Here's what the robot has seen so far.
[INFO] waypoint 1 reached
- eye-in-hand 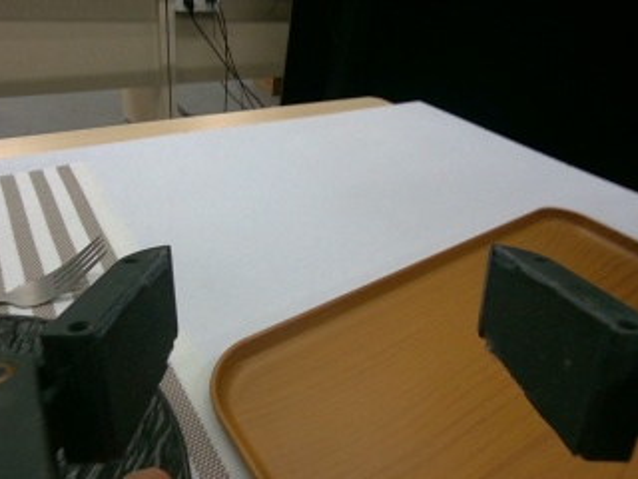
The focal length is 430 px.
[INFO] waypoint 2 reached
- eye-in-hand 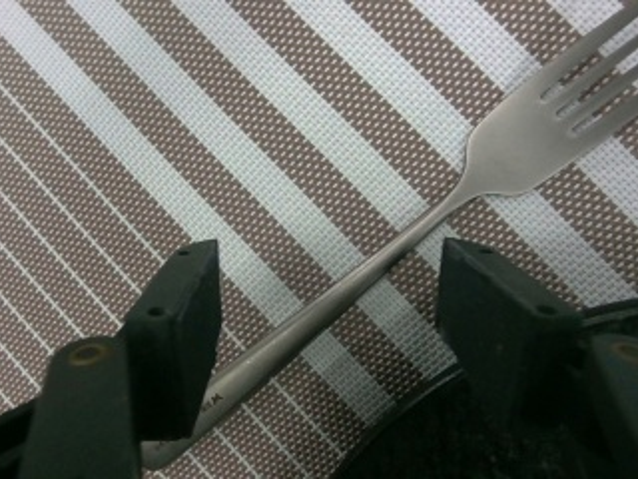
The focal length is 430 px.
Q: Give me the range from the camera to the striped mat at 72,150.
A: The striped mat at 72,150 sits about 0.140 meters away.
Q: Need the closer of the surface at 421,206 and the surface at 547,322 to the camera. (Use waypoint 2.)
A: Looks like the surface at 547,322.
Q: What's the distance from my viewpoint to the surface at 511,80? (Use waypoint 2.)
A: Looks like 0.124 meters.
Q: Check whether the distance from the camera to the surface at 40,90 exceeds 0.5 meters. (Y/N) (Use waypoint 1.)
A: Y
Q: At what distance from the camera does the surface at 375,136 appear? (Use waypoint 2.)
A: It's 0.129 meters away.
